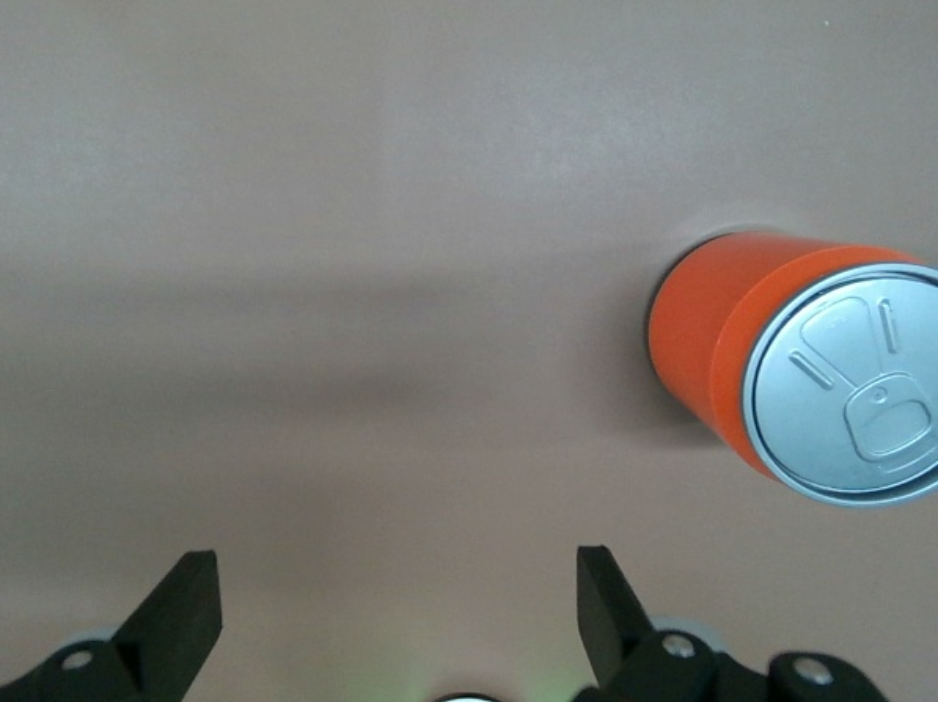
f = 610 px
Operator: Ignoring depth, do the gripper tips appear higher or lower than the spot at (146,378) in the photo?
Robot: lower
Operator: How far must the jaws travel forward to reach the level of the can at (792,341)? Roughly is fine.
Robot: 0.23 metres
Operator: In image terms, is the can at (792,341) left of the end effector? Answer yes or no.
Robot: no
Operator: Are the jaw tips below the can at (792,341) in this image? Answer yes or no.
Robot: yes
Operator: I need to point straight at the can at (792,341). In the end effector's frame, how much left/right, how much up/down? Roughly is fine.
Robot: 0.24 metres to the right, then 0.03 metres up
